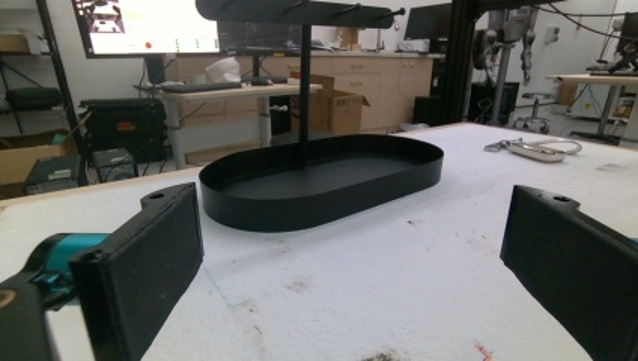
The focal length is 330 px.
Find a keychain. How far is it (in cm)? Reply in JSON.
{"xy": [530, 149], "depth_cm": 49.8}
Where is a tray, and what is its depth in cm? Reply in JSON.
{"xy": [271, 191], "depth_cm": 35.6}
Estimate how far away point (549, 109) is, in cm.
420.7
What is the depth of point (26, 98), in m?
2.24
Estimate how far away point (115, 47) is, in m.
1.41
